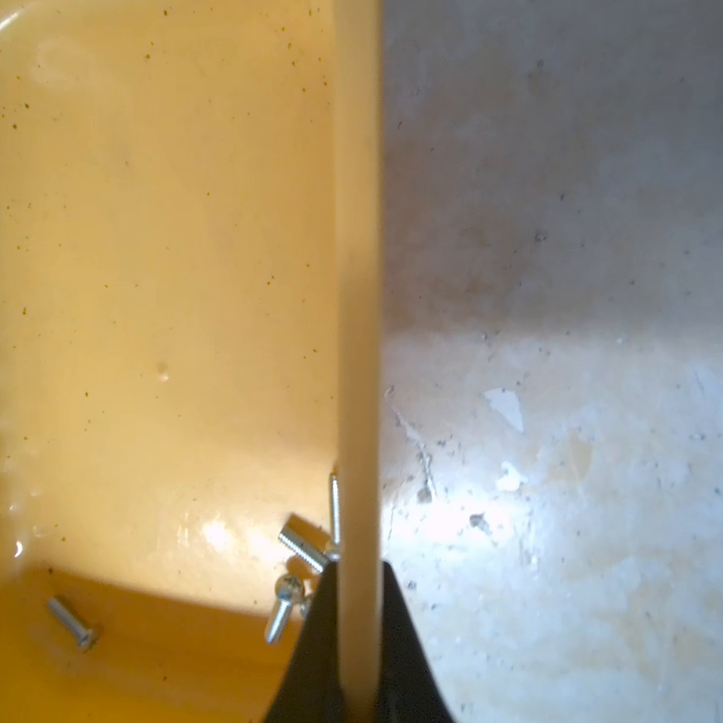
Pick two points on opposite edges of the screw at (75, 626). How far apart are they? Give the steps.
Physical span ≈ 2.9 cm
Edges: (48, 600), (93, 644)
Span in the image = sqrt((93 - 48)^2 + (644 - 600)^2) = 63 px
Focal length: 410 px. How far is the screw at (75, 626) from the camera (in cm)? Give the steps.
Depth = focal length * physical span / span in the image = 410 * 2.9 / 63 = 18.9 cm
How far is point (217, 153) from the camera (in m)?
0.153
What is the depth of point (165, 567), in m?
0.181
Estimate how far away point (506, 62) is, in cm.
14.5
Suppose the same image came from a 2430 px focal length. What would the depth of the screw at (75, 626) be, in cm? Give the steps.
Depth = focal length * physical span / span in the image = 2430 * 2.9 / 63 = 111.9 cm
